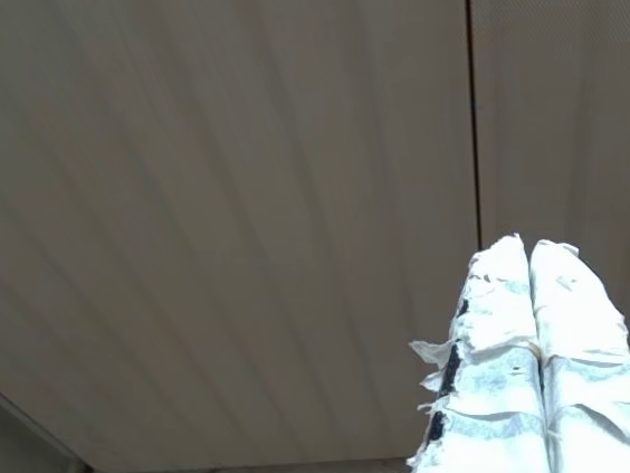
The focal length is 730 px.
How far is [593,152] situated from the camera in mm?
405

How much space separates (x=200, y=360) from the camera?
626 millimetres

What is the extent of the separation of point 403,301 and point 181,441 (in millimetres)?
335

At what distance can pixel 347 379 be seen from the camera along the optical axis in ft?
2.084

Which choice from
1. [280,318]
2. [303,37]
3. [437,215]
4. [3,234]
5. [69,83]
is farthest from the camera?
[280,318]

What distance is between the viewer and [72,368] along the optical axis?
2.141ft

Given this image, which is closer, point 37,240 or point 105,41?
point 105,41

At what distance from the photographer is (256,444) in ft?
2.466

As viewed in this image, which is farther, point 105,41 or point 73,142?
point 73,142

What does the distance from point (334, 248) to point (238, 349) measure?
6.20 inches

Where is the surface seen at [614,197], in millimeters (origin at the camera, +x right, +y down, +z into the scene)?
(186, -26, 430)

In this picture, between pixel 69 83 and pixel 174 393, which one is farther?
pixel 174 393

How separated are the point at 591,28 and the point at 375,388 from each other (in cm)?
38.9

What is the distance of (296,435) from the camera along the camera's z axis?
2.402 ft

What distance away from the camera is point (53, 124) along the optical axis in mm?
434

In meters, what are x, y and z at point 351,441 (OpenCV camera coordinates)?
(0.037, 0.209, 0.736)

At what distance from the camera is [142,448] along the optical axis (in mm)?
777

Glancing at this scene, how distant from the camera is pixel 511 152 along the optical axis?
412 millimetres

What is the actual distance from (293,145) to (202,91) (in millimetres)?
55

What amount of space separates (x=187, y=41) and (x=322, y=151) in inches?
3.61

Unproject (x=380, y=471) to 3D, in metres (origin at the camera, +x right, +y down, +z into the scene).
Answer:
(0.073, 0.263, 0.799)

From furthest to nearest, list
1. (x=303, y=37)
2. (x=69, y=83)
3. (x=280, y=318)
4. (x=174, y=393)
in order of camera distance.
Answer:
(x=174, y=393)
(x=280, y=318)
(x=69, y=83)
(x=303, y=37)

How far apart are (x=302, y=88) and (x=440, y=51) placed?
0.075 meters
